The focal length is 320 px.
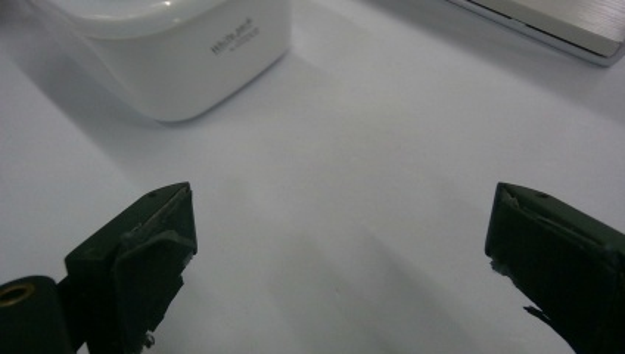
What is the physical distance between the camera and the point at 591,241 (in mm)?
63

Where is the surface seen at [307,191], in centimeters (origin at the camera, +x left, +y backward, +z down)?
(0.2, -15.1, 0.7)

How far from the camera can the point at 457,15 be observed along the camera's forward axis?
0.225 metres

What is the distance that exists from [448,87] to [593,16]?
0.341ft

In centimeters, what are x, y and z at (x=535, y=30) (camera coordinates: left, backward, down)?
(-14.5, -20.6, -9.5)

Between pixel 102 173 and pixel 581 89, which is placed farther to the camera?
pixel 581 89

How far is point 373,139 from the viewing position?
6.58 inches

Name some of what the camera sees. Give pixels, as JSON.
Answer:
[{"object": "container", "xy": [183, 50]}]

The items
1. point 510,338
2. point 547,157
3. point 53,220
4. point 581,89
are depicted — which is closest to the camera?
point 510,338

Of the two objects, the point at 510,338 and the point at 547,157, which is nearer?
the point at 510,338

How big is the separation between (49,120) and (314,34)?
0.533 feet

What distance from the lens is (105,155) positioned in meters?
0.159

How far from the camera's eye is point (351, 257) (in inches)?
5.27

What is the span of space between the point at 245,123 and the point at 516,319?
0.491 feet

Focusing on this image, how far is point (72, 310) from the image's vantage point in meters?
0.057

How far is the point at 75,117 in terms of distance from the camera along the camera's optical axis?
6.79 inches

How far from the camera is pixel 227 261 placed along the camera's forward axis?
0.132 meters

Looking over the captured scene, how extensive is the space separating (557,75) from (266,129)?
0.583 feet
